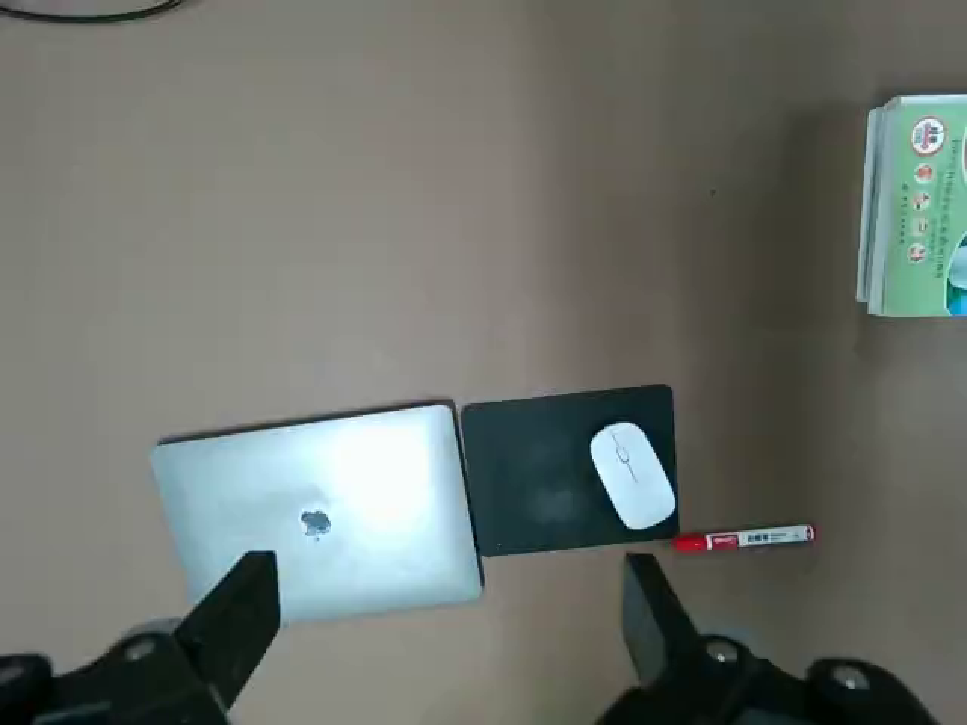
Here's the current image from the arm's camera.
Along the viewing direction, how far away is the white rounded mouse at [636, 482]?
I'd estimate 0.563 m.

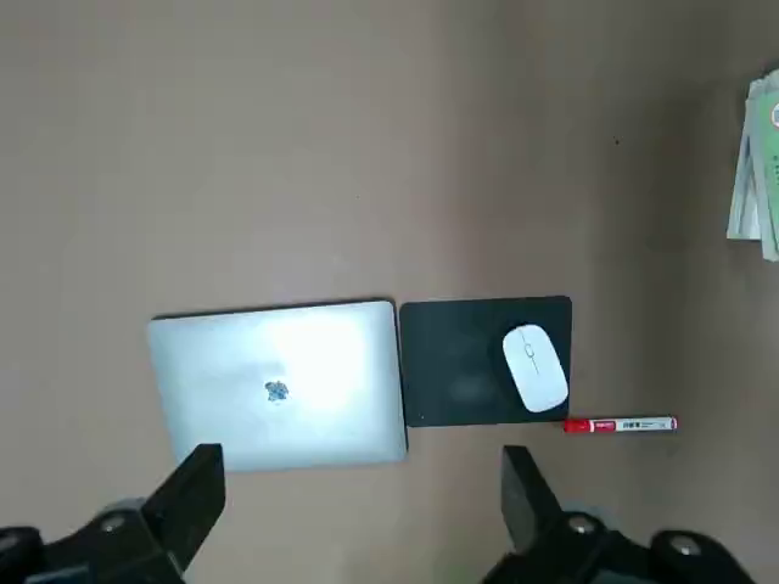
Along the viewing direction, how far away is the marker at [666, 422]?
I'd estimate 0.589 m.

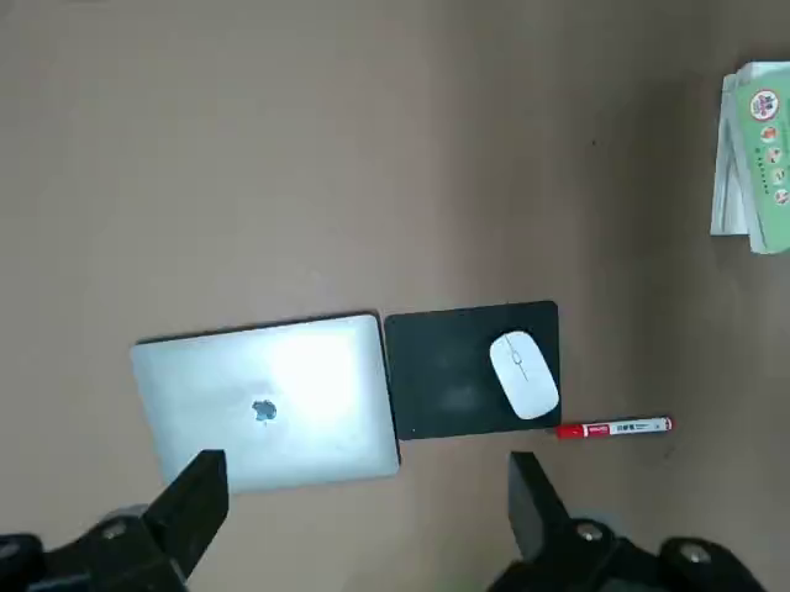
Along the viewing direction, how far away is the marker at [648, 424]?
I'd estimate 0.588 m.

